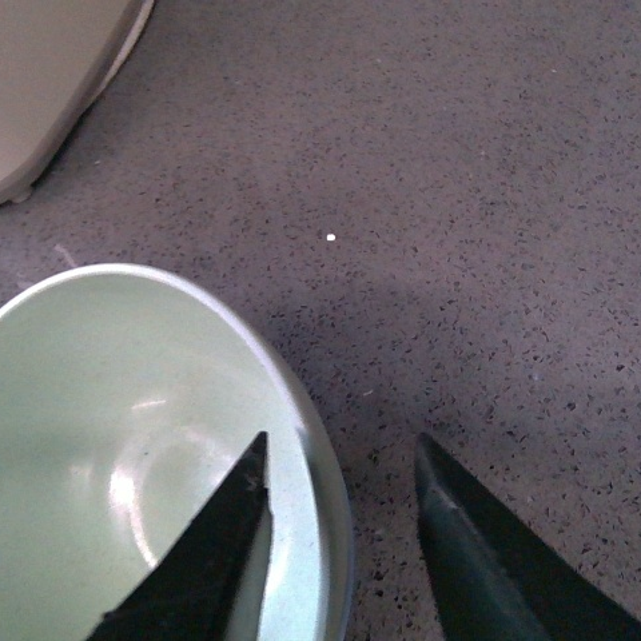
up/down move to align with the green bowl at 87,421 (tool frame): Down: 4.7 centimeters
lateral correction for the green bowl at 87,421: Left
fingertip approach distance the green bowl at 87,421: 6.2 centimeters
